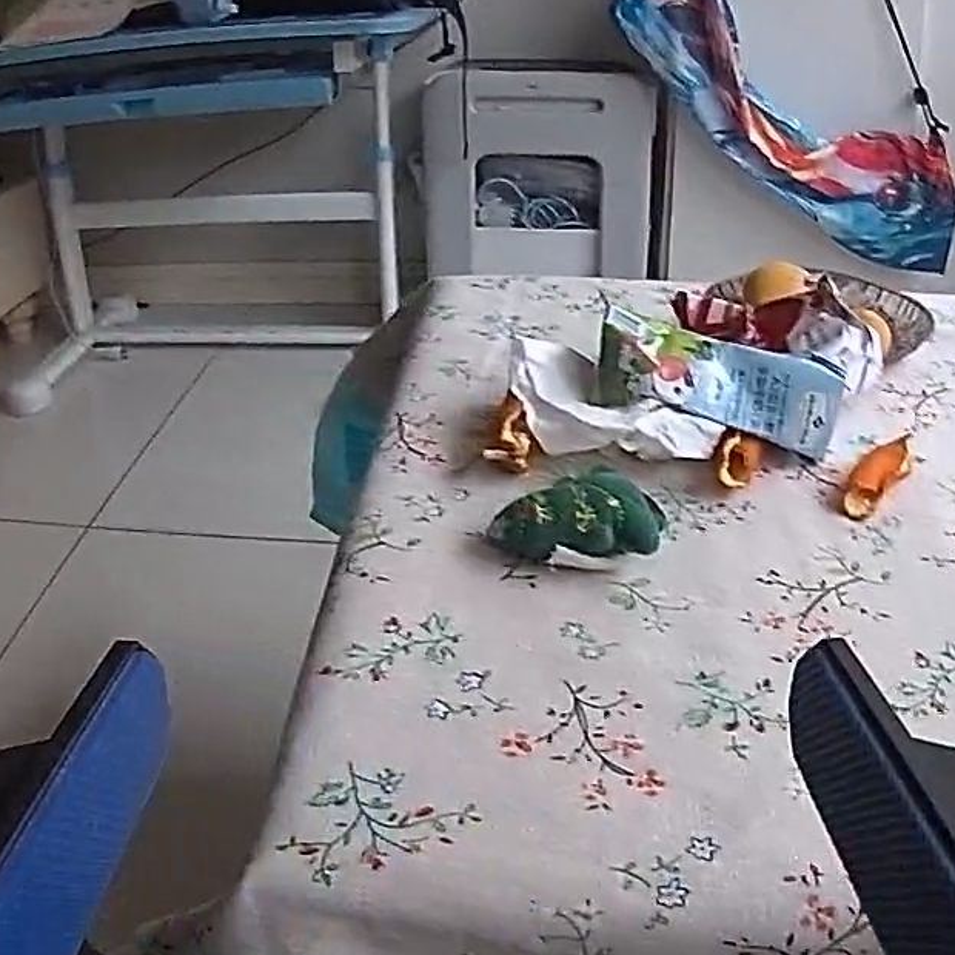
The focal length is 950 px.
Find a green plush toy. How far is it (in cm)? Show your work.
Position in the image: (595, 510)
Edges: (492, 521), (655, 506)
Apparent size = √((655 − 492)² + (521 − 506)²) = 164 px
True size ≈ 6.6 cm
Depth = focal length × true size / apparent size = 950 × 6.6 / 164 = 38.2 cm
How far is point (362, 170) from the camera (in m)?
1.62
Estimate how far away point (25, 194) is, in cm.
154.1
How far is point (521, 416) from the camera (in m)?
0.45
